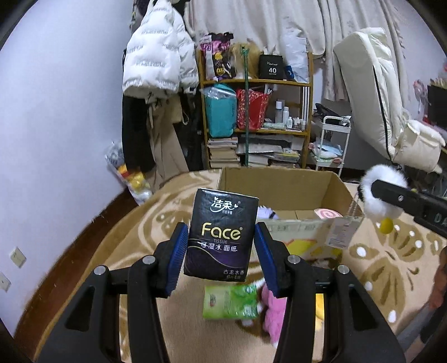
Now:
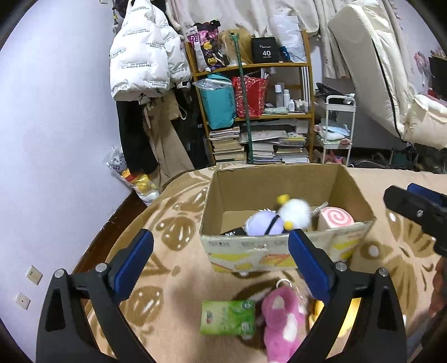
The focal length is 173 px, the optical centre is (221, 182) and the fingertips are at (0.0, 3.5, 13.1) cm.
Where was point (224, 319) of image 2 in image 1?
[227, 303]
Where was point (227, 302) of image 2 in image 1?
[230, 286]
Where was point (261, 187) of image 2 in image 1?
[262, 186]
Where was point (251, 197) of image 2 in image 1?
[252, 194]
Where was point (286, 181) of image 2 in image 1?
[285, 182]
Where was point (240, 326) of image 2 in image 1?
[243, 309]
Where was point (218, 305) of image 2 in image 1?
[221, 289]
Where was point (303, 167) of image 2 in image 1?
[300, 172]
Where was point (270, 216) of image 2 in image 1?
[268, 213]
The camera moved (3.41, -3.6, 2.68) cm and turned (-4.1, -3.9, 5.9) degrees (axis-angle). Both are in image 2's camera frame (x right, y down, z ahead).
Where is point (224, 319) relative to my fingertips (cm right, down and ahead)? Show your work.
In image 1: (227, 303)
Lens distortion: too large to triangulate
Depth by eye ≈ 17.6 cm
Right of the camera ≈ 0.4 cm
Down from the camera ≈ 18.3 cm
Offset = (right, down, depth) − fingertips = (0.4, 18.3, 17.6) − (0.0, 3.5, 13.1) = (0.4, 14.8, 4.5) cm
Would the fingertips close on that exact spot? no
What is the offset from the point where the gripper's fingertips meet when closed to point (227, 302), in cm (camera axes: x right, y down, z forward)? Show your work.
In image 1: (230, 286)
Lens distortion: too large to triangulate
Depth by eye ≈ 19.7 cm
Right of the camera ≈ 0.9 cm
Down from the camera ≈ 16.6 cm
Offset = (right, down, depth) − fingertips = (0.9, 16.6, 19.7) − (0.0, 3.5, 13.1) = (0.9, 13.1, 6.6) cm
Would the fingertips close on that exact spot? no
